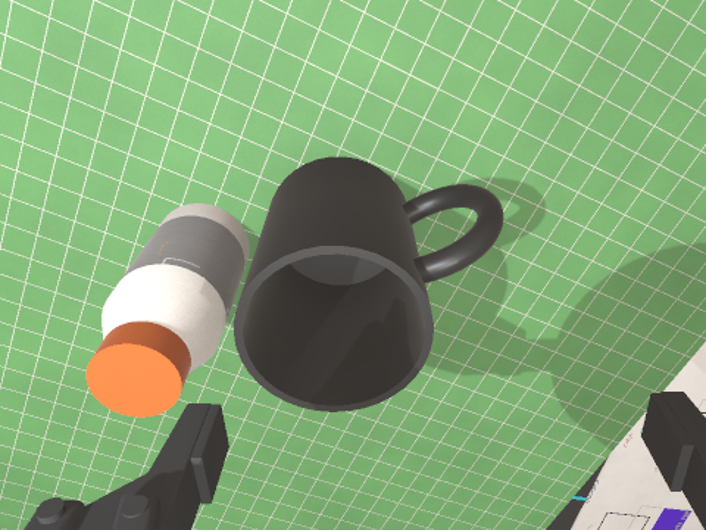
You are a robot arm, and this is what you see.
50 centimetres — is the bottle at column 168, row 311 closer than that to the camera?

Yes

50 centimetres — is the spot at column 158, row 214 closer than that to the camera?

Yes

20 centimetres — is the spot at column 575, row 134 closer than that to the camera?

No

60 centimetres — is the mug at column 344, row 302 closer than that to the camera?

Yes

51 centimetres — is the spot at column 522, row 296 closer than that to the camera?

Yes

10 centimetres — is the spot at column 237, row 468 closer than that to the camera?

No

